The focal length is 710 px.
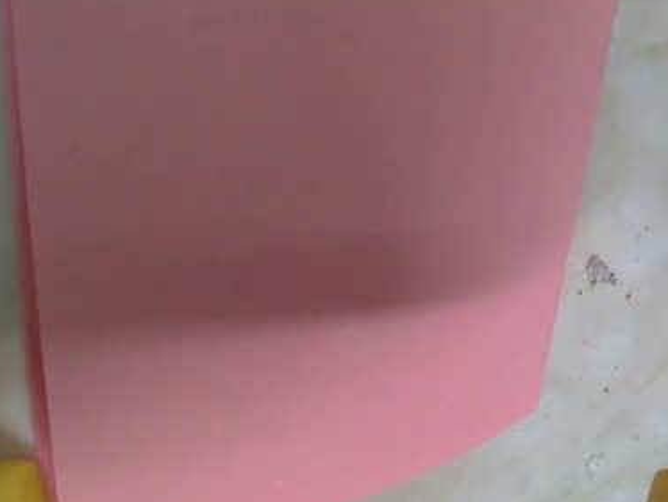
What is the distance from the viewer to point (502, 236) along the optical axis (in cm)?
12.5

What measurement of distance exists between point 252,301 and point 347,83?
0.111 ft

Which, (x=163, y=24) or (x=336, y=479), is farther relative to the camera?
(x=336, y=479)

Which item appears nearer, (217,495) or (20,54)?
(20,54)

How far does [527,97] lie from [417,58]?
0.081 feet

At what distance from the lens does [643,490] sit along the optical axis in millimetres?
190

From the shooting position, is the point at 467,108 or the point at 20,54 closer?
the point at 20,54

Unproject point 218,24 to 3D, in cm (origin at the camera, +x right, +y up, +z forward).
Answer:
(-1.4, 2.8, 8.6)

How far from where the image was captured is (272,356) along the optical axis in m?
0.108

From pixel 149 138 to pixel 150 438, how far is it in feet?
0.145

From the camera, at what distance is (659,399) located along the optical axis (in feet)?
0.577

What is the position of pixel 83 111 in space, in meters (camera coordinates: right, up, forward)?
(-0.029, 0.016, 0.081)

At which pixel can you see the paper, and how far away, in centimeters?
(317,167), 10.0 centimeters

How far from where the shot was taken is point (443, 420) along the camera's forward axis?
0.443ft

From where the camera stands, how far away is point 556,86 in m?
0.118

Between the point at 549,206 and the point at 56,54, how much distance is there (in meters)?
0.088

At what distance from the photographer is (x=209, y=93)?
8.8 centimetres

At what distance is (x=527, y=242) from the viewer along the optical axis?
0.423ft
